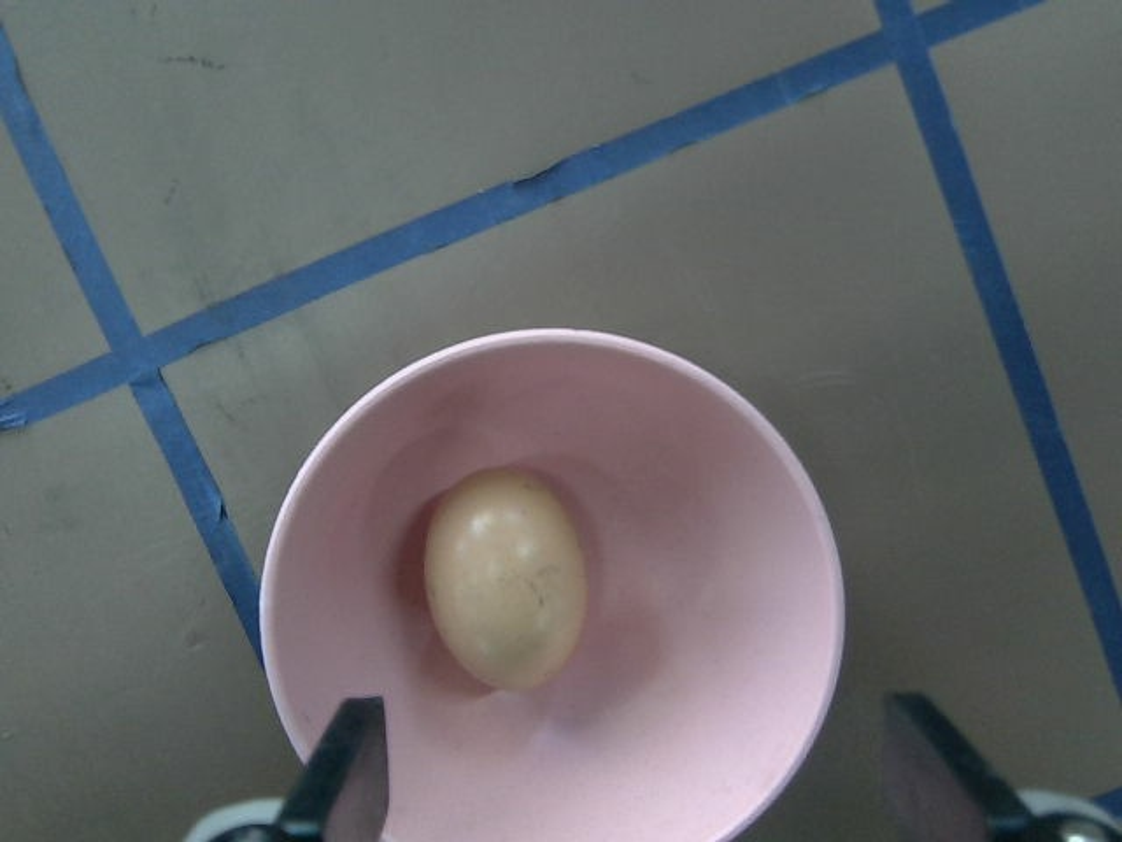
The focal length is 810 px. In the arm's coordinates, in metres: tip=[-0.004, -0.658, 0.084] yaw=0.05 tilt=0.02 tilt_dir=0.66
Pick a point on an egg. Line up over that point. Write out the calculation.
Egg: pixel (504, 560)
Where the gripper would land: (603, 595)
Error right in the picture: about -0.027 m
Error up in the picture: about 0.017 m
Picture right, in the arm's axes = (cos(yaw), sin(yaw)) = (cos(0.05), sin(0.05)) = (0.999, 0.050)
Picture up, in the arm's axes = (-sin(yaw), cos(yaw)) = (-0.050, 0.999)
Move = error right * picture right + error up * picture up = -0.027 * (0.999, 0.050) + 0.017 * (-0.050, 0.999) = (-0.028, 0.016) m
Goal = tip + move = (-0.004, -0.658) + (-0.028, 0.016) = (-0.032, -0.642) m
Distance to move = sqrt((-0.028)^2 + 0.016^2) = 0.032 m
Lined up to begin with (within 0.02 m)? 0.032 >= 0.02, so no
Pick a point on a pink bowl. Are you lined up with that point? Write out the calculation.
Pink bowl: pixel (684, 711)
Where the gripper would land: (603, 595)
Error right in the picture: about 0.021 m
Error up in the picture: about -0.026 m
Picture right, in the arm's axes = (cos(yaw), sin(yaw)) = (cos(0.05), sin(0.05)) = (0.999, 0.050)
Picture up, in the arm's axes = (-sin(yaw), cos(yaw)) = (-0.050, 0.999)
Move = error right * picture right + error up * picture up = 0.021 * (0.999, 0.050) + (-0.026) * (-0.050, 0.999) = (0.022, -0.025) m
Goal = tip + move = (-0.004, -0.658) + (0.022, -0.025) = (0.018, -0.683) m
Distance to move = sqrt(0.022^2 + (-0.025)^2) = 0.033 m
Lined up (within 0.02 m)? 0.033 >= 0.02, so no
